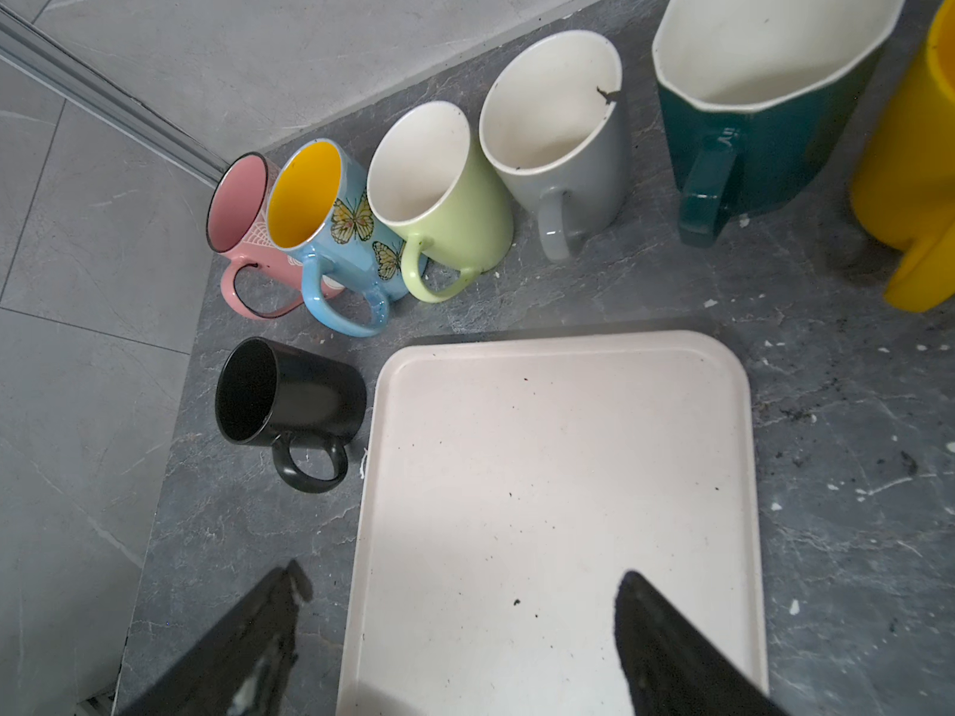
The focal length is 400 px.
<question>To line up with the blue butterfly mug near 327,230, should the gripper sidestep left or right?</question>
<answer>left</answer>
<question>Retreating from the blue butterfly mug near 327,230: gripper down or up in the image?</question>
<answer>down</answer>
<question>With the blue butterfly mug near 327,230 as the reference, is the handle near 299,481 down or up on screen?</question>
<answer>down</answer>
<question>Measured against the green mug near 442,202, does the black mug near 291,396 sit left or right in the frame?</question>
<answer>left</answer>
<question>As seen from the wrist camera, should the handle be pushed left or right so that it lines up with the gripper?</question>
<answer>right</answer>
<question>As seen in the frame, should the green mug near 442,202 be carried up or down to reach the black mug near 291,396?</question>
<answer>down</answer>
